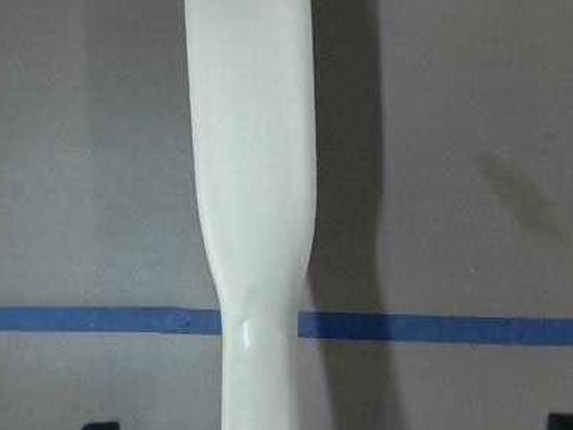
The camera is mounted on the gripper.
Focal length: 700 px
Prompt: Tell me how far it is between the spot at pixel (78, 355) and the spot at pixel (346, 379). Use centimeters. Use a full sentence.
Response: The segment joining the spot at pixel (78, 355) and the spot at pixel (346, 379) has a length of 10.5 centimeters.

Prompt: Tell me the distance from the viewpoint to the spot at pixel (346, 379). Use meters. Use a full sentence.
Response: Looking through the camera, the spot at pixel (346, 379) is about 0.263 meters away.

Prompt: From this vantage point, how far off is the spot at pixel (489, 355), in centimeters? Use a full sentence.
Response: The z-distance from the camera to the spot at pixel (489, 355) is 25.5 centimeters.

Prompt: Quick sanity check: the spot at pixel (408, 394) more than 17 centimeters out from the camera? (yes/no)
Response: yes

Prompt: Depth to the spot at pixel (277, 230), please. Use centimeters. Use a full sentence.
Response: The estimated depth of the spot at pixel (277, 230) from the camera is 20.9 centimeters.

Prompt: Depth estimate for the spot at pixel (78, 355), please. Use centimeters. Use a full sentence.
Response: The camera is separated from the spot at pixel (78, 355) by 27.7 centimeters.

